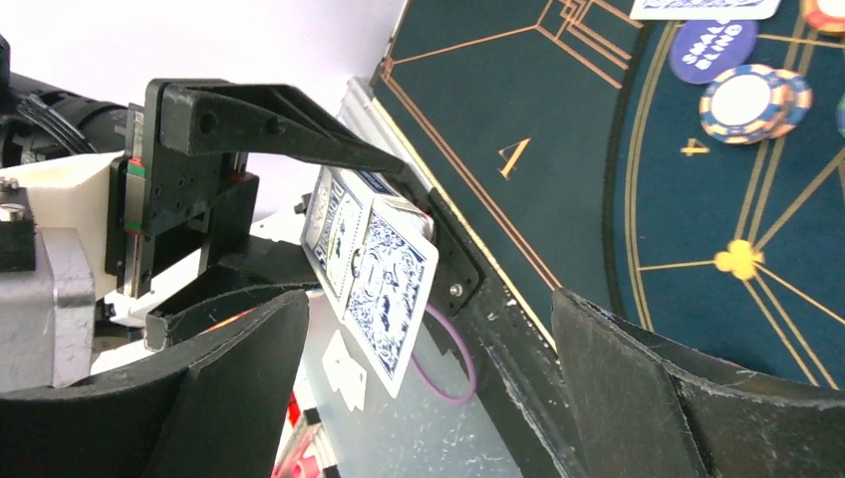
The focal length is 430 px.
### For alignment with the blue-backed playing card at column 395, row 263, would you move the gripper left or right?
left

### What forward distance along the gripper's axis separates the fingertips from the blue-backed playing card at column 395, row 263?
approx. 35 mm

